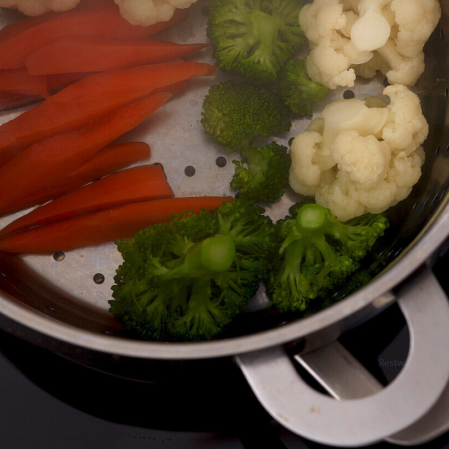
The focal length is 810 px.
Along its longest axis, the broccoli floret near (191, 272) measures 7.8 cm.
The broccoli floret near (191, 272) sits 33.7 cm from the camera.
